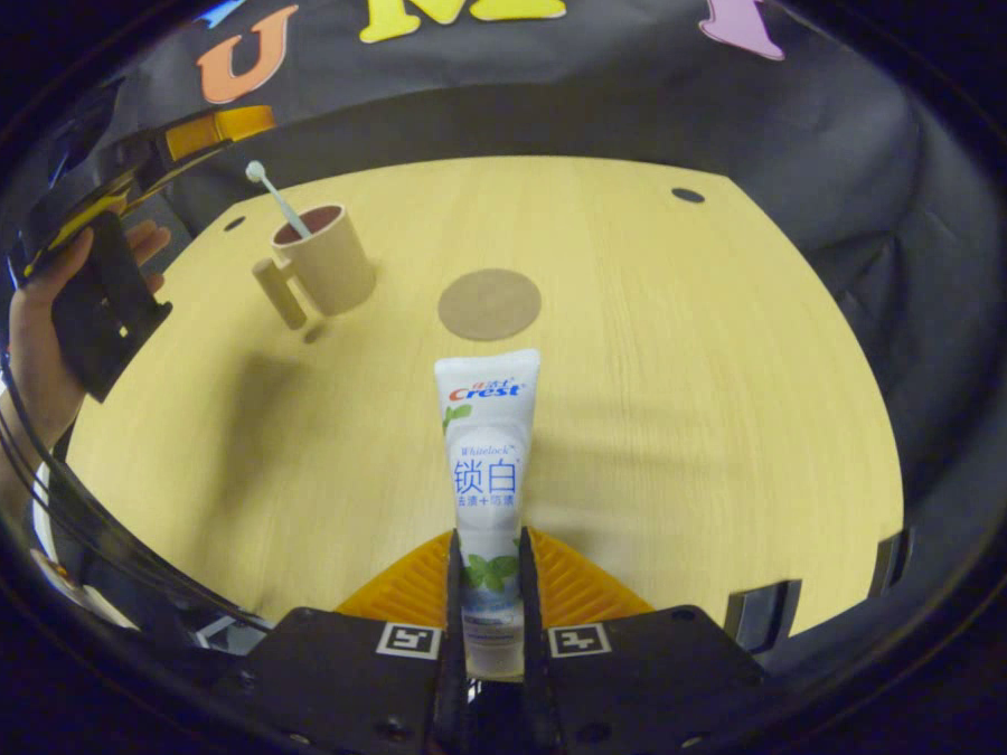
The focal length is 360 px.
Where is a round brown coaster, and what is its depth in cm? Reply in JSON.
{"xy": [488, 307], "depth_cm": 29.3}
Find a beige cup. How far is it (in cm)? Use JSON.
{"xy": [323, 260], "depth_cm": 25.9}
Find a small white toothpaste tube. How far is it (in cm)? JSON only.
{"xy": [482, 383], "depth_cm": 14.3}
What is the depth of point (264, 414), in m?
0.25
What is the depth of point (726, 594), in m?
0.14
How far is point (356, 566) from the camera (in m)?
0.18
